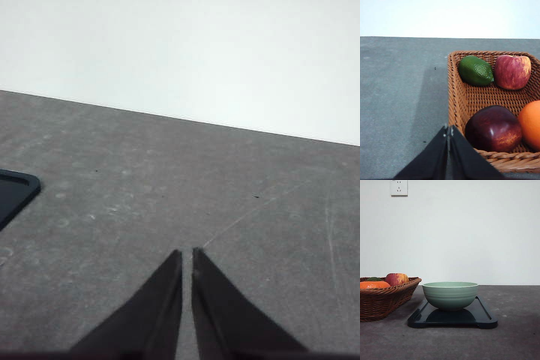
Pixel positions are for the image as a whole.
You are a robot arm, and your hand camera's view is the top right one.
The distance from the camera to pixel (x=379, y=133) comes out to 27.1cm.
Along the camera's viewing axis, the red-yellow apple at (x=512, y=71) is 32.5cm out.
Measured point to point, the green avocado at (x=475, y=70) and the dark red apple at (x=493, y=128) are 17.3cm apart.
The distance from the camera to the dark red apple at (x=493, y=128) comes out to 19.6cm.
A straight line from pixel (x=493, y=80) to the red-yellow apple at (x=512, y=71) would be 4.2cm long.
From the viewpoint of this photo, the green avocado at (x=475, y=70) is 34.6cm away.
